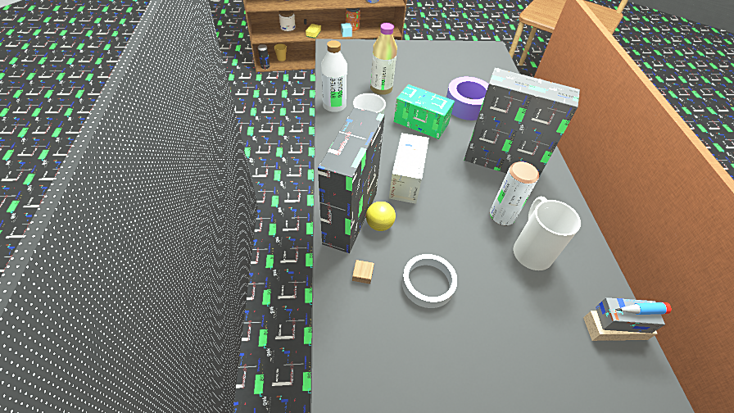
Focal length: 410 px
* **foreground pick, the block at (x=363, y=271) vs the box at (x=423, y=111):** The block.
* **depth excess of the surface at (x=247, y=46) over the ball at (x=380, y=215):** 185.9 centimetres.
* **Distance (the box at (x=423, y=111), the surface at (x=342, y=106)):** 20.6 centimetres.
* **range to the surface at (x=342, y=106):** 102.5 centimetres.
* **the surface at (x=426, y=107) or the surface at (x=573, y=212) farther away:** The surface at (x=426, y=107).
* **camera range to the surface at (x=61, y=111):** 214.6 centimetres.
